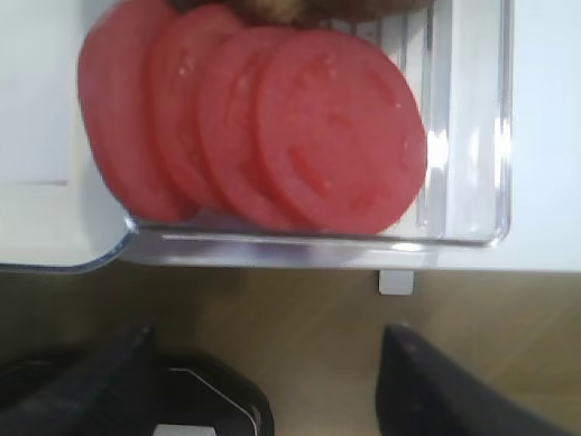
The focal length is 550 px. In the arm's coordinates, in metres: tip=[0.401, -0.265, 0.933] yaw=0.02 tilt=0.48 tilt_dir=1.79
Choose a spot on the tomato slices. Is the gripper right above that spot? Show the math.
Tomato slices: at (263, 124)
Where the gripper would land: (315, 311)
Offset right in the picture ≈ -0.008 m
Offset up in the picture ≈ 0.075 m
Picture right, in the arm's axes = (cos(yaw), sin(yaw)) = (cos(0.02), sin(0.02)) = (1.000, 0.020)
Picture up, in the arm's axes = (-sin(yaw), cos(yaw)) = (-0.020, 1.000)
Move = offset right × picture right + offset up × picture up = -0.008 × (1.000, 0.020) + 0.075 × (-0.020, 1.000) = (-0.009, 0.075) m
Target = tip + move = (0.401, -0.265) + (-0.009, 0.075) = (0.392, -0.190) m
Length of the move = √((-0.009)² + 0.075²) = 0.076 m
Lined up (within 0.02 m)? 0.076 ≥ 0.02, so no
